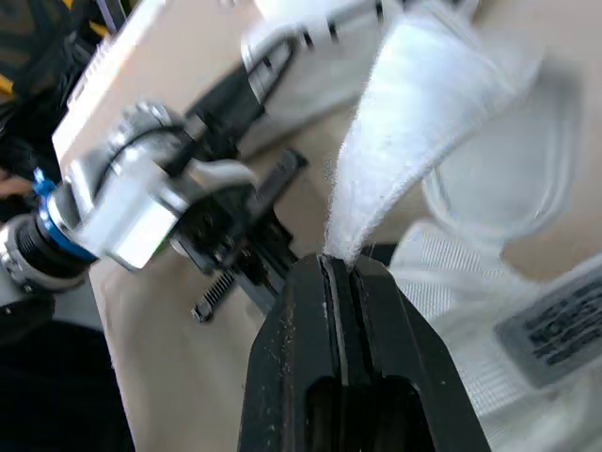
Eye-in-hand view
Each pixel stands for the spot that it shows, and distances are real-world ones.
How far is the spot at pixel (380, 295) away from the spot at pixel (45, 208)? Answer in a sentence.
distance from the spot at pixel (380, 295) to the spot at pixel (45, 208) is roughly 270 millimetres
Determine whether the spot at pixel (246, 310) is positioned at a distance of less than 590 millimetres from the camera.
Yes
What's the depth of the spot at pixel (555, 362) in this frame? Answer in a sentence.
The distance between the lens and the spot at pixel (555, 362) is 108 millimetres.
